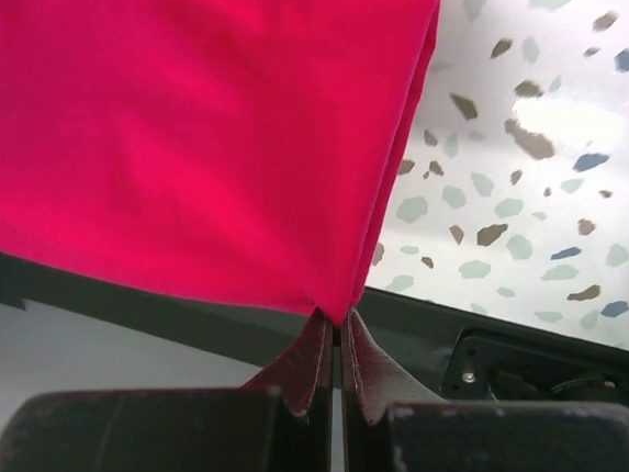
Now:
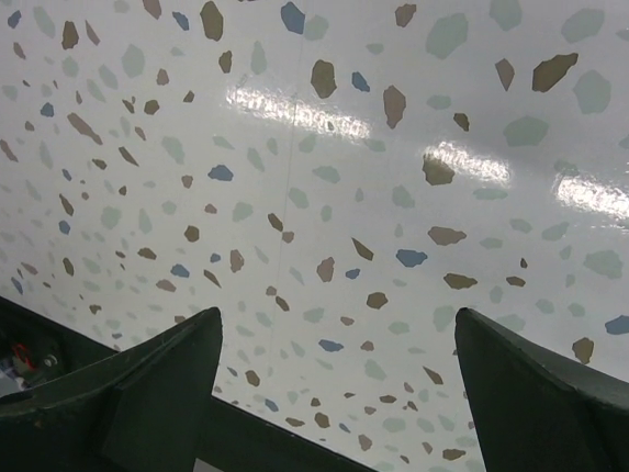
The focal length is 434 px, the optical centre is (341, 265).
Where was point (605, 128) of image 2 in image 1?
out of view
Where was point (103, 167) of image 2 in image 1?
out of view
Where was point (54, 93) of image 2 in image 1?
out of view
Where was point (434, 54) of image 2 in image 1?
out of view
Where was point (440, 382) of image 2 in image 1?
[474, 114]
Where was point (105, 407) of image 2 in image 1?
on the gripper
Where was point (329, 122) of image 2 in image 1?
out of view
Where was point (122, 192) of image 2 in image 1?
out of view
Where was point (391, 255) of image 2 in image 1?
out of view
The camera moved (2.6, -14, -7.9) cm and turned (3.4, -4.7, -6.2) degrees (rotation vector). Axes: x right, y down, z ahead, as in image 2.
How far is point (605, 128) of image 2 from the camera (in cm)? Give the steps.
In image 1: out of view, so can't triangulate
Estimated depth ≈ 19.4 cm
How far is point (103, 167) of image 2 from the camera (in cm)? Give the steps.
In image 1: out of view, so can't triangulate
Estimated depth ≈ 32.0 cm
